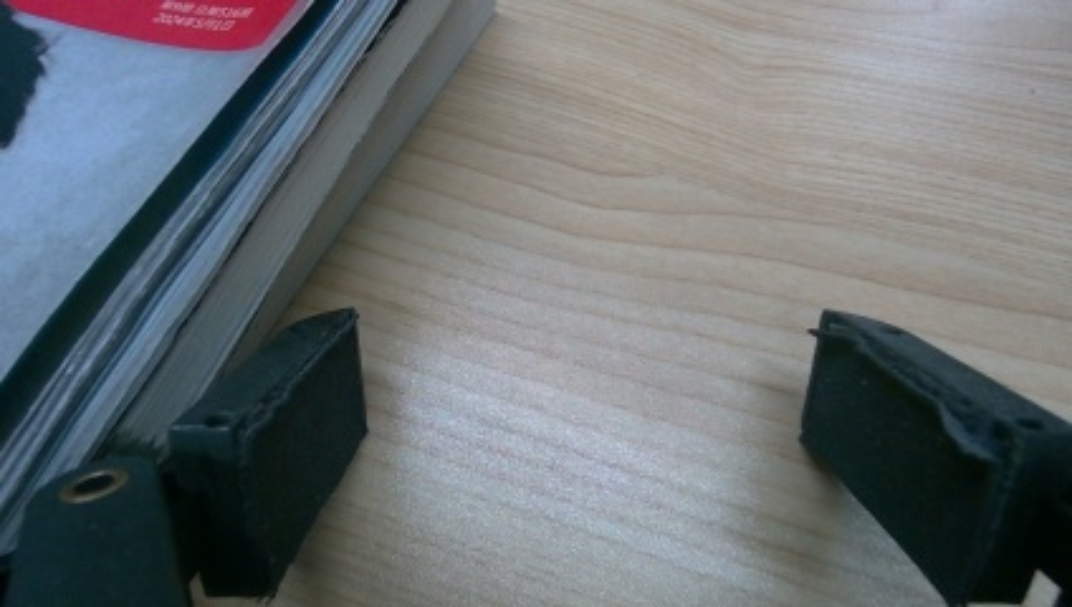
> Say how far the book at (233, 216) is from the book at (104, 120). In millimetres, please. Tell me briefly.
I get 30 millimeters.
